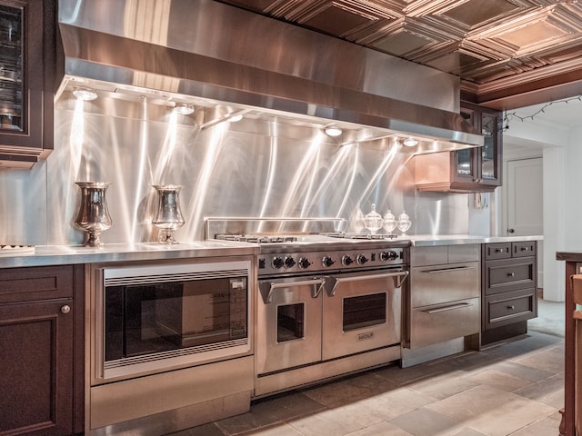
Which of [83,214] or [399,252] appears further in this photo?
[399,252]

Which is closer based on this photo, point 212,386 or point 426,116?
point 212,386

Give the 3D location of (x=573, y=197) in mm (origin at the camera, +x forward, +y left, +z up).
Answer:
(5852, -3789, 275)

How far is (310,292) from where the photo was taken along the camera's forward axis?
103 inches

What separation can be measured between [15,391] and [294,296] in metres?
1.40

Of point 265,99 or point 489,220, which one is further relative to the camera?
point 489,220

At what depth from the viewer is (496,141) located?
426 centimetres

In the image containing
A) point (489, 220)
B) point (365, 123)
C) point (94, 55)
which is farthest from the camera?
point (489, 220)

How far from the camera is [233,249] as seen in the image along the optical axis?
2.29 m

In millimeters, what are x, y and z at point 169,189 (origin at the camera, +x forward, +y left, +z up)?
(2625, 731, 172)

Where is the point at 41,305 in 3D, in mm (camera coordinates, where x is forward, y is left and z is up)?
(1826, 1045, -367)

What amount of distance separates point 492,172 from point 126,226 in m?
3.40

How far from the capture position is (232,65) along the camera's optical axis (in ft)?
7.95

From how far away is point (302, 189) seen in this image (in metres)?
3.39

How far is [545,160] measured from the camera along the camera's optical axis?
5.95m

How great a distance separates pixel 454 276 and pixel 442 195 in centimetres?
118

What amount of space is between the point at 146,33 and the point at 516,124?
4.55 m

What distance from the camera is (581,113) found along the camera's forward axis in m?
5.14

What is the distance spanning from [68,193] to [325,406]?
1883mm

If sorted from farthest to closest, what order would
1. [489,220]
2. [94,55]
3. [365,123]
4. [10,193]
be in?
[489,220] > [365,123] > [10,193] > [94,55]

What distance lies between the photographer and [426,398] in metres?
2.59

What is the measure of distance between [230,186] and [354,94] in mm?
1048

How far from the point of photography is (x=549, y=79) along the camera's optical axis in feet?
11.8
